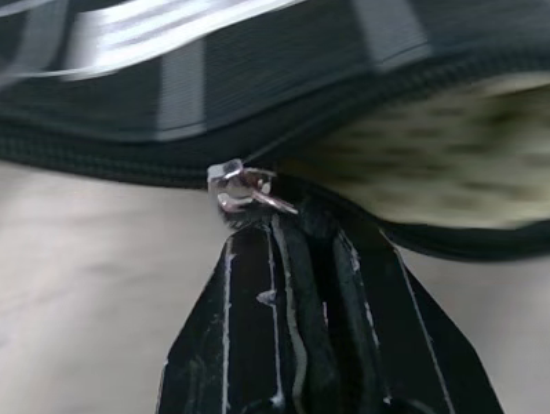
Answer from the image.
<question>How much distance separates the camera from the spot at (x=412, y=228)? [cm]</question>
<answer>10.6 cm.</answer>
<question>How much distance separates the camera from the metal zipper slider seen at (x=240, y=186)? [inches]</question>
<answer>3.4 in.</answer>
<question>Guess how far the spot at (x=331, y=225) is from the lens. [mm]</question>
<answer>80 mm.</answer>
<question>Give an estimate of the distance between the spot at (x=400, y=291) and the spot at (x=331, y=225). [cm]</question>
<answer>1.5 cm.</answer>
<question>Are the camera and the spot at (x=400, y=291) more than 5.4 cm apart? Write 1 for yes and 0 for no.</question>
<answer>1</answer>
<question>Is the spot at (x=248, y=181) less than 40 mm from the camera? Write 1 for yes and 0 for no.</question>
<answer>0</answer>
